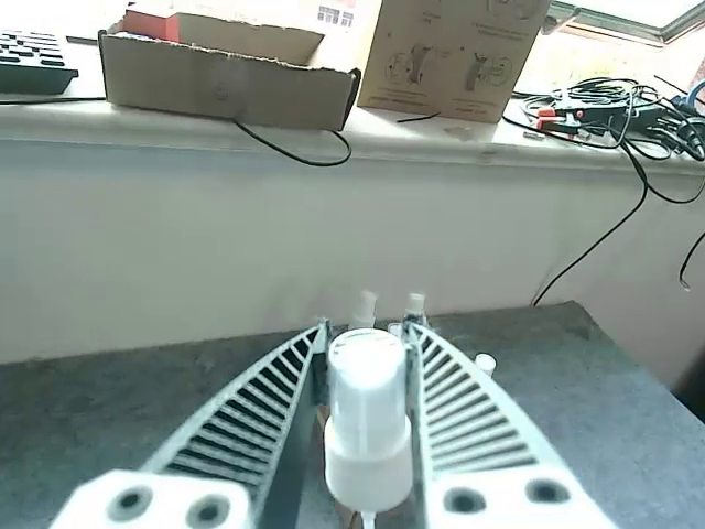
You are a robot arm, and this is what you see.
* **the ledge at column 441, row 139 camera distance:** 19.8 inches
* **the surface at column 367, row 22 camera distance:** 19.2 inches
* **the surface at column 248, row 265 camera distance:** 21.3 inches
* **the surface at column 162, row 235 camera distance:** 19.0 inches
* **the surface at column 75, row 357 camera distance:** 20.6 inches
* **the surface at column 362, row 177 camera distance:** 21.0 inches
